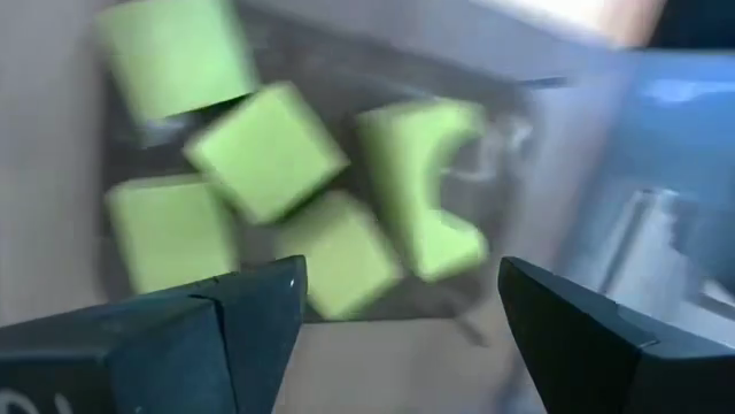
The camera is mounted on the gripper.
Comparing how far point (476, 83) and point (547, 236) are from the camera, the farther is point (547, 236).
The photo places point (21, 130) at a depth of 108 millimeters.
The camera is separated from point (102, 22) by 102 millimeters.
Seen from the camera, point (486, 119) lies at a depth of 164 millimeters.
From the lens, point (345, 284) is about 125 millimeters away.
